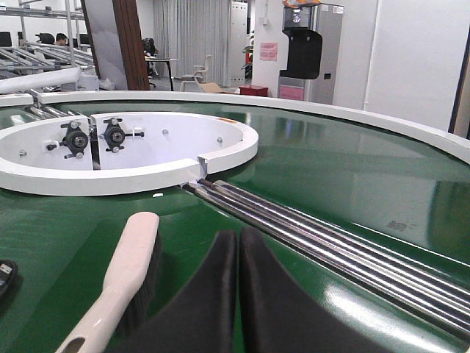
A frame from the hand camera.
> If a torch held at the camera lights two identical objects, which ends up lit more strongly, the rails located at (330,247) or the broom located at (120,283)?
the broom
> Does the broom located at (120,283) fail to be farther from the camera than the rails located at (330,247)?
yes
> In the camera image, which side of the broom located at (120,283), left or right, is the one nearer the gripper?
right
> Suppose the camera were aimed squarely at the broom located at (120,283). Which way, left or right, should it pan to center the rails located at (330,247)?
right
